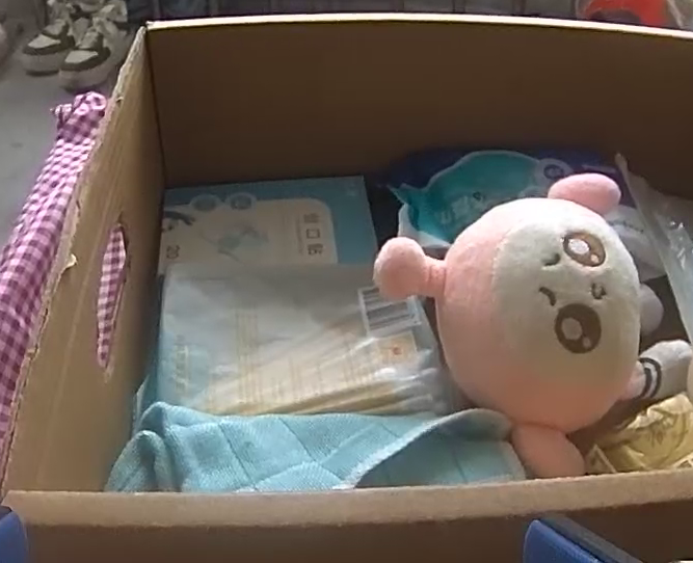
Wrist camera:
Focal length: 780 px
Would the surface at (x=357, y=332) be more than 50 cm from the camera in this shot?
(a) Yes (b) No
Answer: (b) No
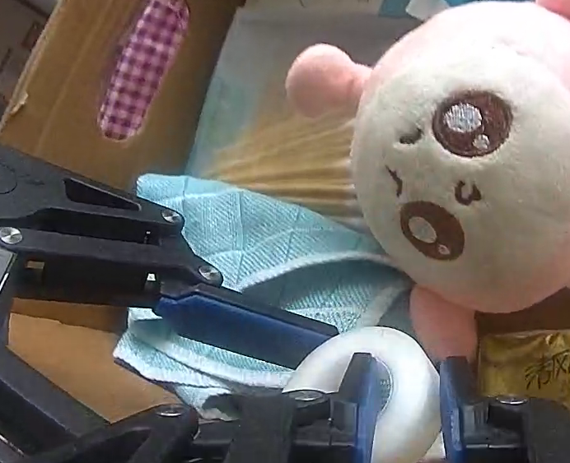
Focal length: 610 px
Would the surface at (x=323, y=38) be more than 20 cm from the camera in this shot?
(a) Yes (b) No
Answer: (a) Yes
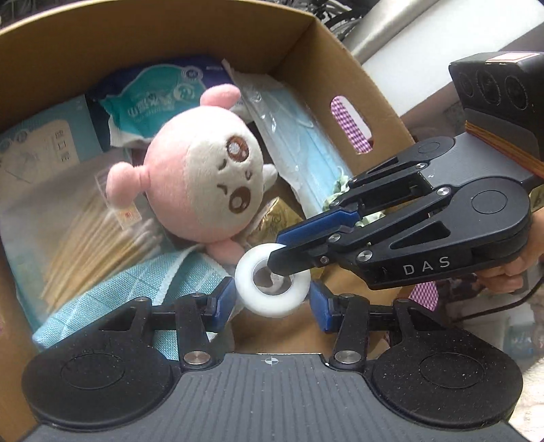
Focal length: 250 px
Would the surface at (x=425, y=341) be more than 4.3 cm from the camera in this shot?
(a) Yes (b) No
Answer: (a) Yes
